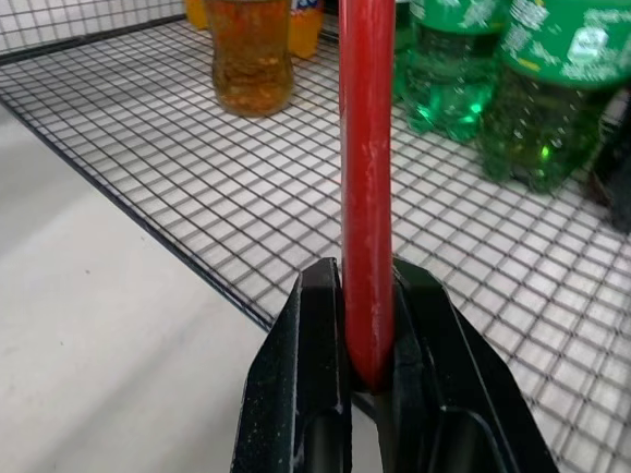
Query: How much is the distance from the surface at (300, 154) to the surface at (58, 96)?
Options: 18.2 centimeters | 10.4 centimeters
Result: 18.2 centimeters
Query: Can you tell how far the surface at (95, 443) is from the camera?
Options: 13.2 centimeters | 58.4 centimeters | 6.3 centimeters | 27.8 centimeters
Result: 13.2 centimeters
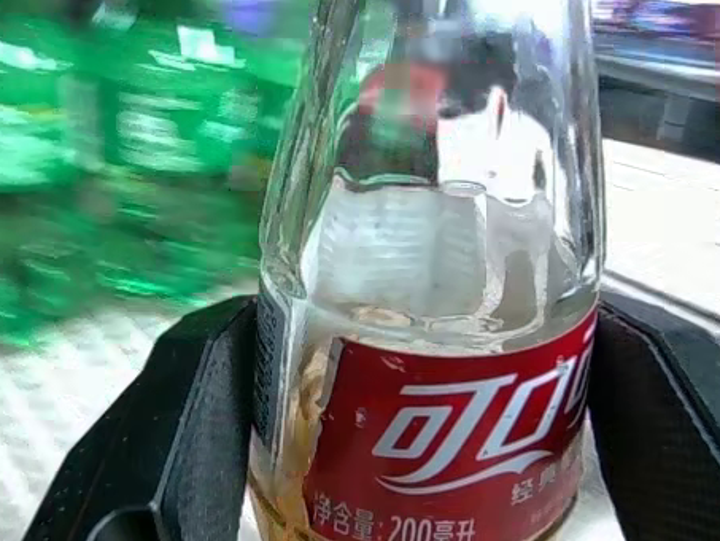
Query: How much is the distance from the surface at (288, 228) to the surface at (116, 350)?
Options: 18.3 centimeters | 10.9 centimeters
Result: 18.3 centimeters
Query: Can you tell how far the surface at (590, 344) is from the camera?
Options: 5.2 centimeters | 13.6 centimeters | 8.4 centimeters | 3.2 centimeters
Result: 8.4 centimeters
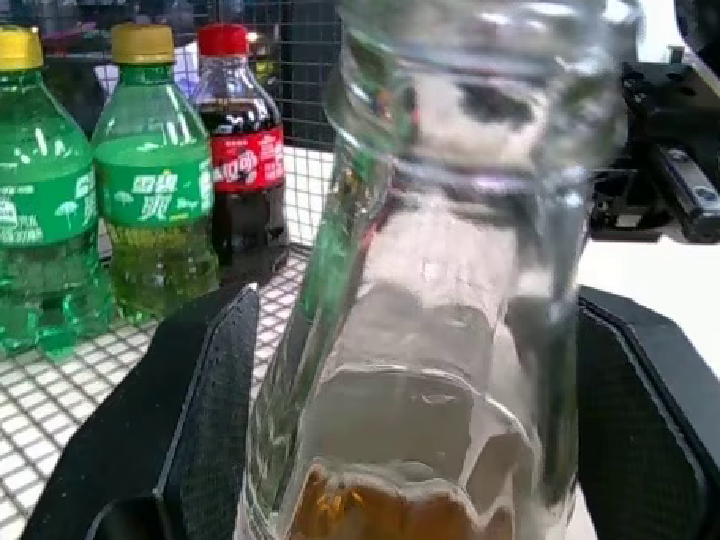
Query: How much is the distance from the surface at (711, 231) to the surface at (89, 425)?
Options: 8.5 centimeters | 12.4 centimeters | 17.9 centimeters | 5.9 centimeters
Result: 17.9 centimeters
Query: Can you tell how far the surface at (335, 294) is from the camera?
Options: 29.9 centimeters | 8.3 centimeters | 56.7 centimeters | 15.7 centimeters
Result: 8.3 centimeters
